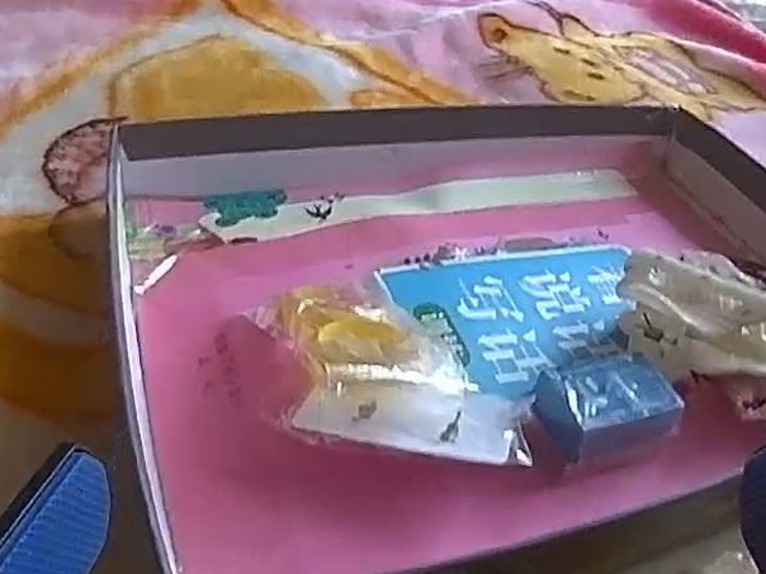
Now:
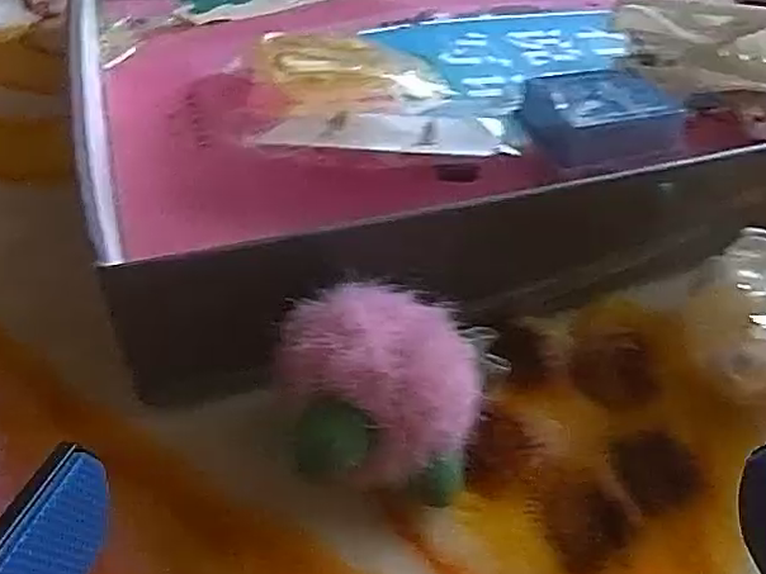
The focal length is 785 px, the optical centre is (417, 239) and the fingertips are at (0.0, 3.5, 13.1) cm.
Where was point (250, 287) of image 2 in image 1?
out of view
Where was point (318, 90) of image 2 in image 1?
[347, 365]
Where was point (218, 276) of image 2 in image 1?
out of view
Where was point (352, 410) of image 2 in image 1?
out of view
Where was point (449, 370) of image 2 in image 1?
out of view
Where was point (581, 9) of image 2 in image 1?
[591, 243]
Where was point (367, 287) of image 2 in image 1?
out of view
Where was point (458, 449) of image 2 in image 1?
out of view
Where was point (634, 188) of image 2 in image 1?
[632, 519]
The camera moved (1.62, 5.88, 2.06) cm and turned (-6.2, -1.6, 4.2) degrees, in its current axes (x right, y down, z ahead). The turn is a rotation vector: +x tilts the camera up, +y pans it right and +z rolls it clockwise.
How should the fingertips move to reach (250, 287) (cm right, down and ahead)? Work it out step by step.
In image 1: out of view, so can't triangulate
Depth ≈ 14.6 cm
Right of the camera = (x − centre x) × depth ÷ focal length = (250 − 417) × 14.6 ÷ 785 = -3.1 cm
Down from the camera = (y − centre y) × depth ÷ focal length = (287 − 239) × 14.6 ÷ 785 = 0.9 cm
Offset = (right, down, depth) − fingertips = (-3.1, 0.9, 14.6) − (0.0, 3.5, 13.1) = (-3.1, -2.6, 1.5) cm
Between the fingers? no
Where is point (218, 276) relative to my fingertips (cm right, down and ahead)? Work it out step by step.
In image 1: out of view, so can't triangulate
Depth ≈ 14.2 cm
Right of the camera = (x − centre x) × depth ÷ focal length = (218 − 417) × 14.2 ÷ 785 = -3.6 cm
Down from the camera = (y − centre y) × depth ÷ focal length = (276 − 239) × 14.2 ÷ 785 = 0.7 cm
Offset = (right, down, depth) − fingertips = (-3.6, 0.7, 14.2) − (0.0, 3.5, 13.1) = (-3.6, -2.8, 1.1) cm
Between the fingers? no
